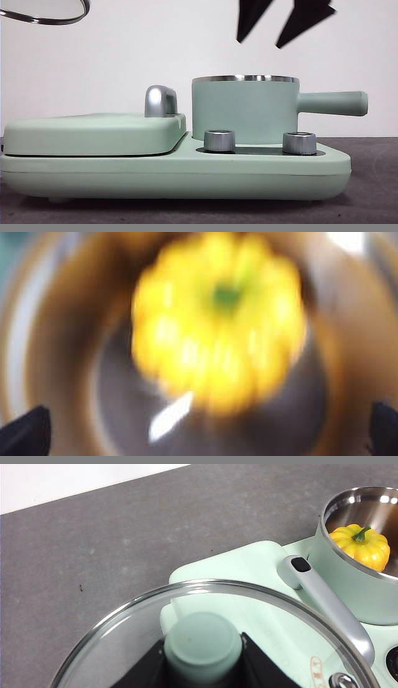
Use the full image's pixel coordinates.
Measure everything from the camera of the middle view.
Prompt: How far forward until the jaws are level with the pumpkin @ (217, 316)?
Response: 3.9in.

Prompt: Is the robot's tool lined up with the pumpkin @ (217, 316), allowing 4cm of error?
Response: Yes.

